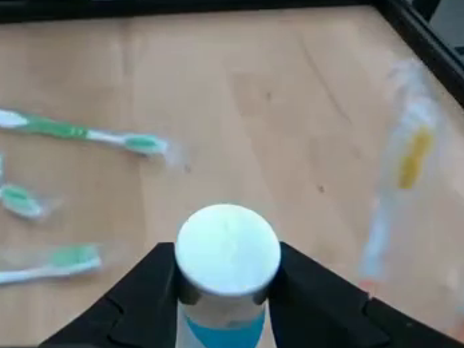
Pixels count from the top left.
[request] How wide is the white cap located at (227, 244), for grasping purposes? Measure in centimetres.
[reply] 2.2
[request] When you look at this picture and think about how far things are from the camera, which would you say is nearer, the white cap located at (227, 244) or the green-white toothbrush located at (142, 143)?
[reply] white cap
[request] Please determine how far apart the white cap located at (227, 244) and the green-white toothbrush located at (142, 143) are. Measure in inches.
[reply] 9.8
